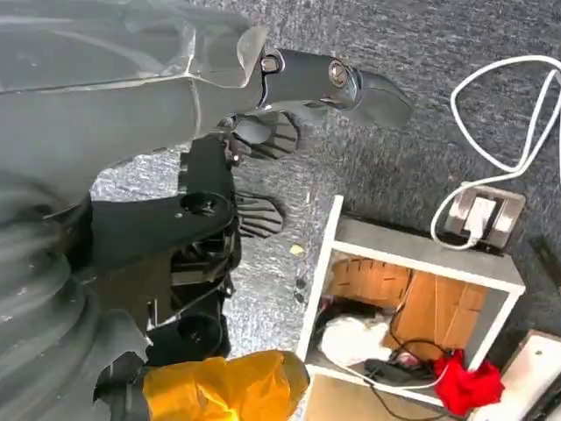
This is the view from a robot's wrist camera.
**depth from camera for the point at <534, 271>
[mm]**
796

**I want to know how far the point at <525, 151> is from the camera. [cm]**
67.2

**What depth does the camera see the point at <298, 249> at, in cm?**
96.4

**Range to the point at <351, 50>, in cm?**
72.8

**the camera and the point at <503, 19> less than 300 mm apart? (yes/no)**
No.

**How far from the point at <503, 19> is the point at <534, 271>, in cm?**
54.1

